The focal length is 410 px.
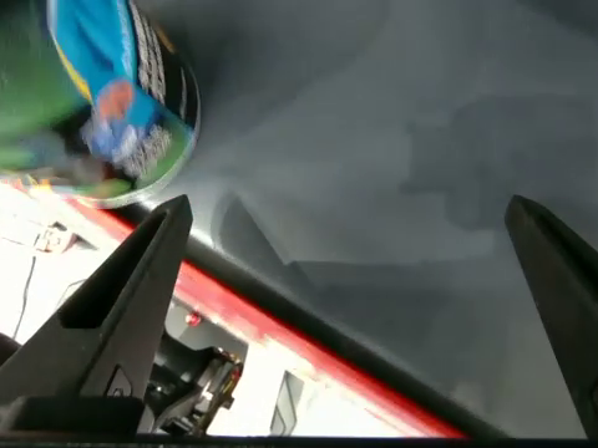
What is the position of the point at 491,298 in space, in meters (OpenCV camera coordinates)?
(0.065, 0.025, 0.136)

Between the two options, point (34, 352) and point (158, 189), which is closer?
point (34, 352)

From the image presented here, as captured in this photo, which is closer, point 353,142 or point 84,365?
point 84,365

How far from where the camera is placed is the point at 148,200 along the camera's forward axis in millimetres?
155

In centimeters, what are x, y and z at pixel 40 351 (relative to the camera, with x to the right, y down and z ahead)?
(-4.6, 2.3, 7.5)

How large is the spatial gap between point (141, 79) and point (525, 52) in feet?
0.42

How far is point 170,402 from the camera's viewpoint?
73.9cm

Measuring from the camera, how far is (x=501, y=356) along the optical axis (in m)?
0.13

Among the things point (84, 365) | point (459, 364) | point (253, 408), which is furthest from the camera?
point (253, 408)

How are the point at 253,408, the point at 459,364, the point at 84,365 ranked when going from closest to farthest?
1. the point at 84,365
2. the point at 459,364
3. the point at 253,408

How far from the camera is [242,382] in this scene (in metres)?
0.79

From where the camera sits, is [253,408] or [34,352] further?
[253,408]

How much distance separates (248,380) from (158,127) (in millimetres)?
732

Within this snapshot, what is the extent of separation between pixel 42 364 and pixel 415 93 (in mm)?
132

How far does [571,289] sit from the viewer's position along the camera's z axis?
9.0 centimetres

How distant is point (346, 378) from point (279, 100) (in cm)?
10.1

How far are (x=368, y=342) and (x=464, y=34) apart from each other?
11.4cm

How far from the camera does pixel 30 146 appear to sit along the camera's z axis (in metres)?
0.10

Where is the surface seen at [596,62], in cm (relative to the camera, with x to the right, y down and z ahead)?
(10.4, -5.7, 13.9)

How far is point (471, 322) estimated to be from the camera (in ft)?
0.44

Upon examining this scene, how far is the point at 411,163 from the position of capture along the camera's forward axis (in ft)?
0.47

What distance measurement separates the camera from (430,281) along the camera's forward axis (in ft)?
0.45

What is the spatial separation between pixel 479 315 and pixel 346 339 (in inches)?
1.78
